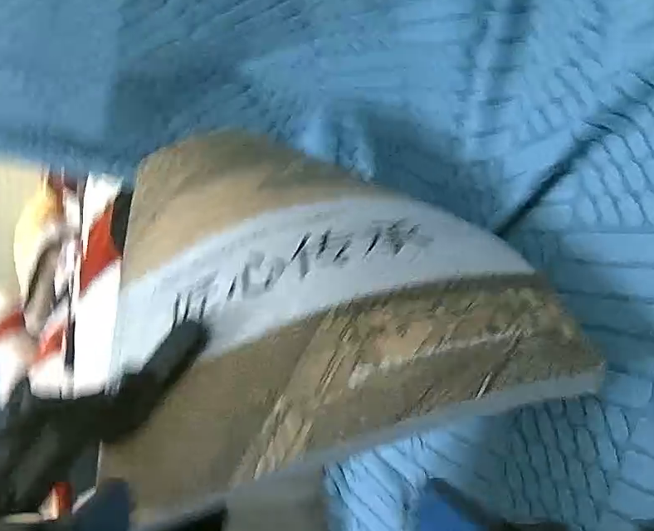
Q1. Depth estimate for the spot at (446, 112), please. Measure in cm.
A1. 31.9 centimetres

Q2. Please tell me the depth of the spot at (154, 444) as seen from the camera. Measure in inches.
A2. 7.8 inches

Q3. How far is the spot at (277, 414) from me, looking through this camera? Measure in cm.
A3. 18.8 centimetres

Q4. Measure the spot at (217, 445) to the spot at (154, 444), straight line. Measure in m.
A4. 0.026 metres

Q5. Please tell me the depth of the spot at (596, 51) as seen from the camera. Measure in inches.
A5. 9.4 inches

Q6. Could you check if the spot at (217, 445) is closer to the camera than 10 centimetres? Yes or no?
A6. no

